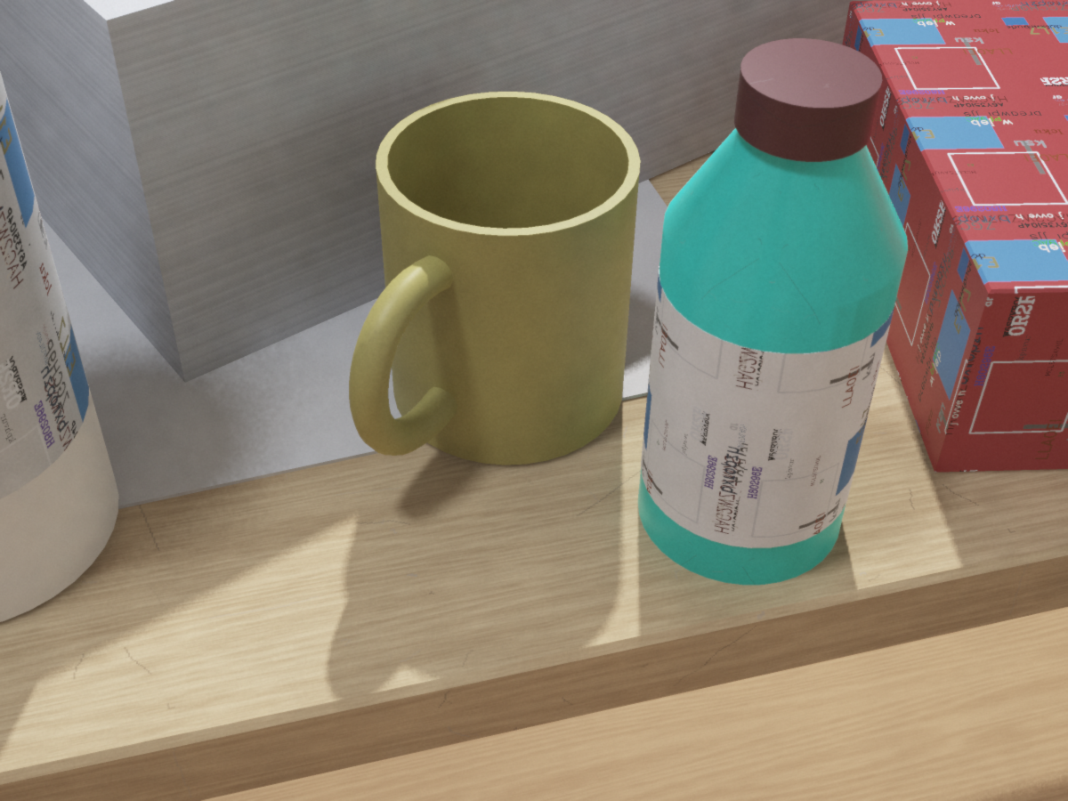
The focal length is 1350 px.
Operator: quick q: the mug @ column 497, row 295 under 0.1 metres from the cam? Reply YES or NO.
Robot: NO.
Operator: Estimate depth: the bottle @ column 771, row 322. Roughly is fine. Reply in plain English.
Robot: The distance between the lens and the bottle @ column 771, row 322 is 0.30 metres.
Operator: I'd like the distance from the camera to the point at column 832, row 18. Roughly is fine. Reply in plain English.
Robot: The camera sees the point at column 832, row 18 at a depth of 0.52 metres.
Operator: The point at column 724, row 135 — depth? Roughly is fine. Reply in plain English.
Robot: The camera sees the point at column 724, row 135 at a depth of 0.52 metres.
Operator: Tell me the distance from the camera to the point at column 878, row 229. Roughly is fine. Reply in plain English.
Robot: The depth of the point at column 878, row 229 is 0.30 metres.
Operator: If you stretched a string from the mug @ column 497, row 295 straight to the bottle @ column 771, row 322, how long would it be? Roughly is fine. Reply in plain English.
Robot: The straight-line distance between the mug @ column 497, row 295 and the bottle @ column 771, row 322 is 0.08 metres.
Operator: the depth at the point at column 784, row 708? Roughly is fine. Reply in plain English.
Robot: Along the camera's viewing axis, the point at column 784, row 708 is 1.18 metres out.
